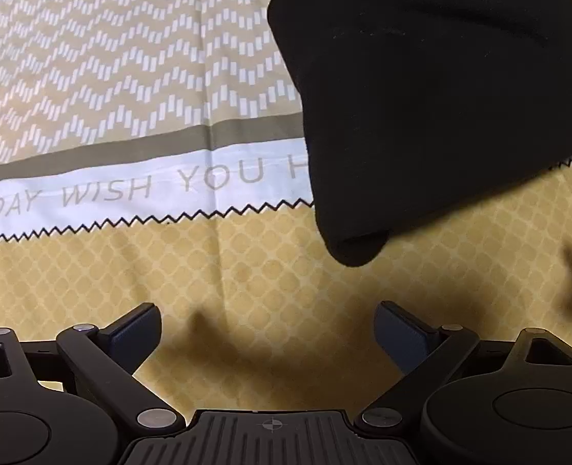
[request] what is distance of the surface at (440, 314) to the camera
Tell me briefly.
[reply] Approximately 172 millimetres.
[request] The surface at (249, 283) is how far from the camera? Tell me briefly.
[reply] Depth: 191 millimetres.
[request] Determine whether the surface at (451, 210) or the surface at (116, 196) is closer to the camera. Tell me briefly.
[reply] the surface at (451, 210)
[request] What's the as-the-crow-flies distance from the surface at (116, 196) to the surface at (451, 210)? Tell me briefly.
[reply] Best guess: 196 millimetres.
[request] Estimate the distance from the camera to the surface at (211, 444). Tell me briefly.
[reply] 56 millimetres, roughly.
